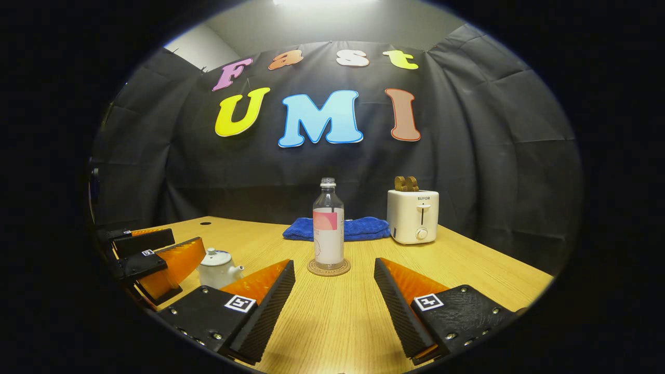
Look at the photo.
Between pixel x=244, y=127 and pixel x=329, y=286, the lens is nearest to pixel x=329, y=286.
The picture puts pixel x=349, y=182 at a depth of 26 inches.
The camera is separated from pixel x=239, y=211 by 28 inches.
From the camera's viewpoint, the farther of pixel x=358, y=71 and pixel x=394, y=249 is pixel x=358, y=71.
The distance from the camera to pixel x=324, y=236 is 11 inches.
